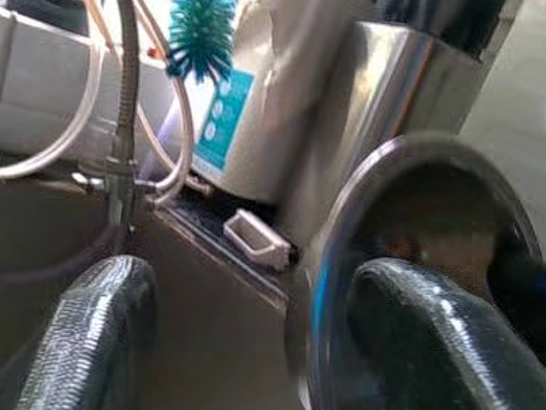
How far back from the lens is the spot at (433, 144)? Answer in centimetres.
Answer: 17.6 cm
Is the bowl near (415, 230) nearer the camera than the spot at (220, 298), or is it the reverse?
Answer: the bowl near (415, 230)
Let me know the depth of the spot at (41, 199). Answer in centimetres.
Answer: 48.8 cm
